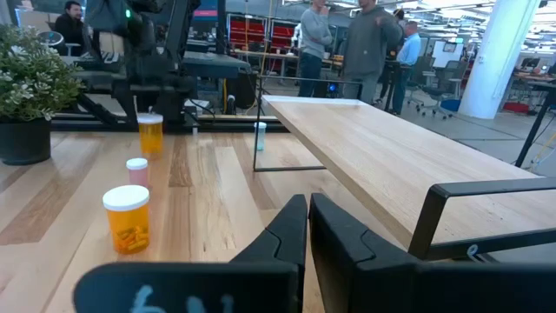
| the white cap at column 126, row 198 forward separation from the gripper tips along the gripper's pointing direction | 169mm |
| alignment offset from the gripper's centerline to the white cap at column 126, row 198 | left 175mm, down 90mm |
